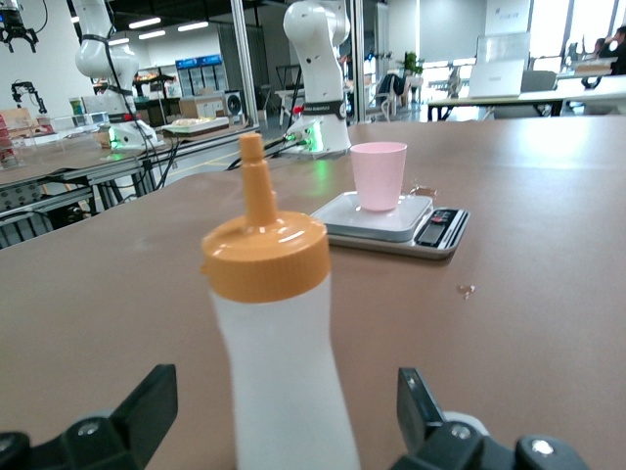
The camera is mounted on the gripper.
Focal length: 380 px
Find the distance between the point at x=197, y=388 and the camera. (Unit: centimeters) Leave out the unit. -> 29.6
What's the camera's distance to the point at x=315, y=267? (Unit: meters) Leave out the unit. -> 0.144
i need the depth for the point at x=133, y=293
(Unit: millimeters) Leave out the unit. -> 445
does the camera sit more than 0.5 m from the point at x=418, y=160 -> yes
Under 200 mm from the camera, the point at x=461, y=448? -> yes
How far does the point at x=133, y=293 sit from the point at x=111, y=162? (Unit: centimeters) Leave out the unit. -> 119.0
